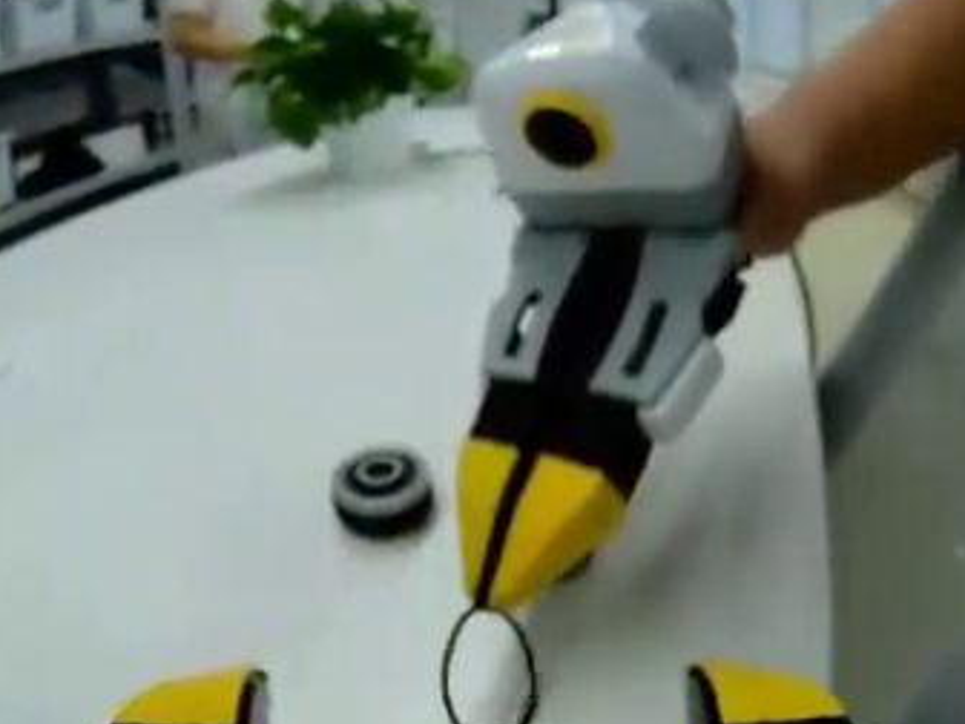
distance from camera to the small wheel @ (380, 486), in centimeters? 24.2
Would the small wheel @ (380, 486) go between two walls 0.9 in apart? no
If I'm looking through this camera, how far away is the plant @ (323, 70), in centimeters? 77.3
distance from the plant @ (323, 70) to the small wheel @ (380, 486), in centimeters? 74.8
